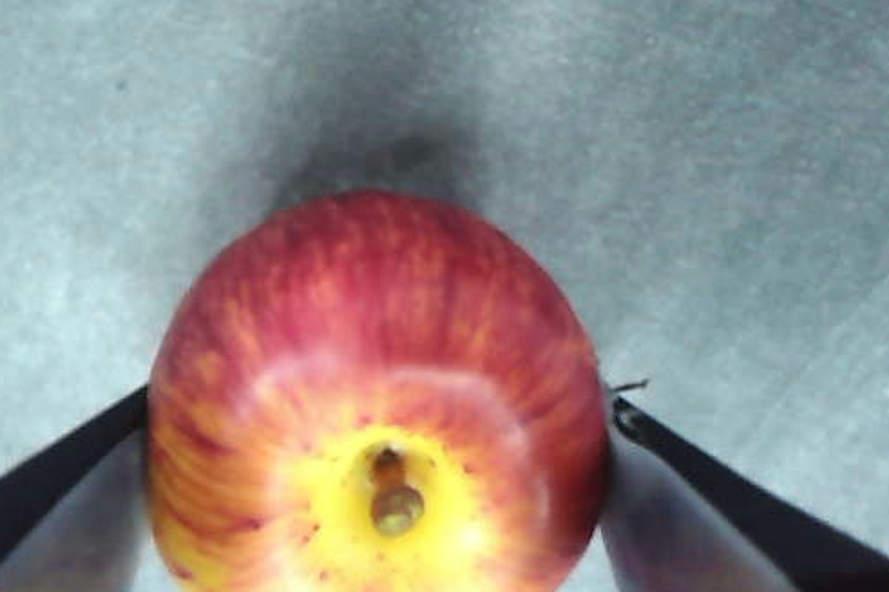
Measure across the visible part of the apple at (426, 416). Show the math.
Actual size ≈ 6.3 cm
Edges: (149, 455), (601, 393)
Size in the image = √((601 − 149)² + (455 − 393)²) = 456 px
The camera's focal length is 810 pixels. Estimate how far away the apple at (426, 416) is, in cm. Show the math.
Distance from the camera = focal length × actual size / size in the image = 810 × 6.3 / 456 = 11.2 cm
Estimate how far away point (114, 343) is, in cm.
16.8
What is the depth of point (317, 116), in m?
0.16
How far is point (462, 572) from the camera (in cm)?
11.0
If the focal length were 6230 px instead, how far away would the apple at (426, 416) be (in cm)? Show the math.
Distance from the camera = focal length × actual size / size in the image = 6230 × 6.3 / 456 = 86.1 cm
